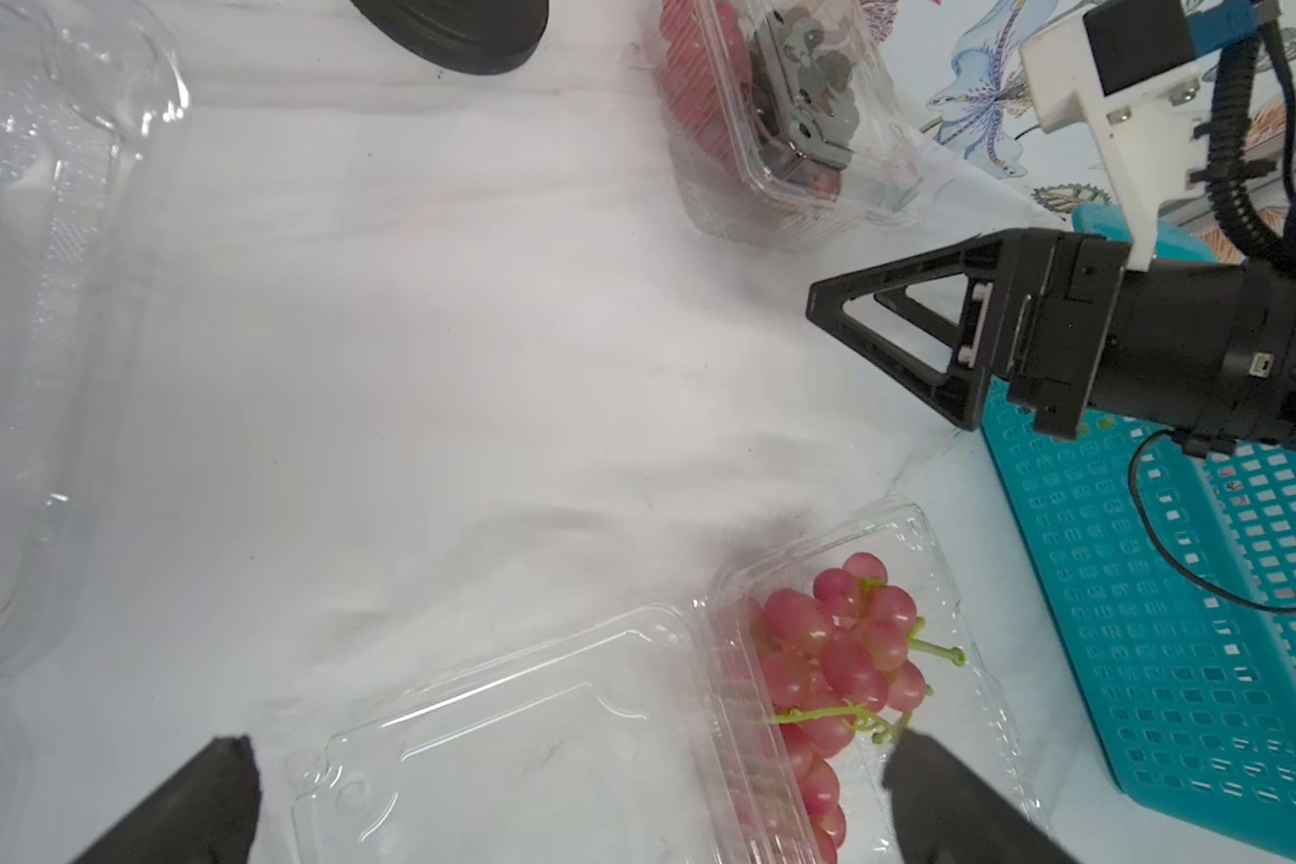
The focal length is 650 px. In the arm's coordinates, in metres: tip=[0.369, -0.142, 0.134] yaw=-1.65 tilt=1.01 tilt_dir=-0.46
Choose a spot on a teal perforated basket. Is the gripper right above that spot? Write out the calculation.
Teal perforated basket: pixel (1274, 726)
Going straight down, the gripper lands at: (363, 754)
Gap right in the picture ~ 0.399 m
Gap up in the picture ~ 0.008 m
Picture right, in the arm's axes = (cos(yaw), sin(yaw)) = (cos(-1.65), sin(-1.65)) = (-0.079, -0.997)
Picture up, in the arm's axes = (-sin(yaw), cos(yaw)) = (0.997, -0.079)
Move = gap right * picture right + gap up * picture up = 0.399 * (-0.079, -0.997) + 0.008 * (0.997, -0.079) = (-0.024, -0.398) m
Target = tip + move = (0.369, -0.142) + (-0.024, -0.398) = (0.345, -0.540) m
Length of the move = sqrt((-0.024)**2 + (-0.398)**2) = 0.399 m
Lined up (within 0.02 m)? 0.399 >= 0.02, so no
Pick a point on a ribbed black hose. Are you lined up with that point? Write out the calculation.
Ribbed black hose: pixel (1235, 213)
Going straight down, the gripper lands at: (363, 754)
Gap right in the picture ~ 0.222 m
Gap up in the picture ~ 0.152 m
Picture right, in the arm's axes = (cos(yaw), sin(yaw)) = (cos(-1.65), sin(-1.65)) = (-0.079, -0.997)
Picture up, in the arm's axes = (-sin(yaw), cos(yaw)) = (0.997, -0.079)
Move = gap right * picture right + gap up * picture up = 0.222 * (-0.079, -0.997) + 0.152 * (0.997, -0.079) = (0.134, -0.233) m
Target = tip + move = (0.369, -0.142) + (0.134, -0.233) = (0.503, -0.375) m
Length of the move = sqrt(0.134**2 + (-0.233)**2) = 0.269 m
Lined up (within 0.02 m)? 0.269 >= 0.02, so no
